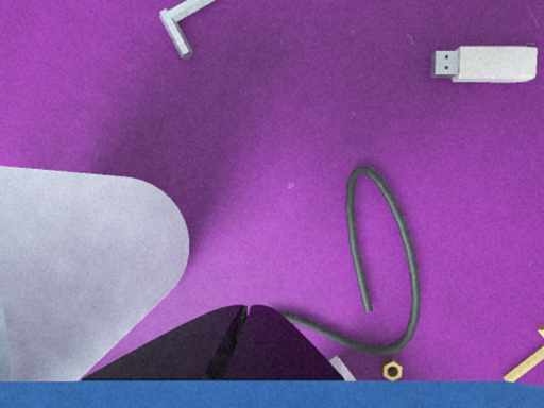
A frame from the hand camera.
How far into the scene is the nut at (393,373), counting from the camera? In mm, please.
165 mm
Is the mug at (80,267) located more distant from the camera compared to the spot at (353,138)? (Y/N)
N
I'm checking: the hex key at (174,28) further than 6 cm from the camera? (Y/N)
Y
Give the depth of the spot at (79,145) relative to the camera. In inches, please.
6.5 in
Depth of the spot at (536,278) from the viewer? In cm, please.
16.4 cm
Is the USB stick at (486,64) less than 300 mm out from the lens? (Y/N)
Y
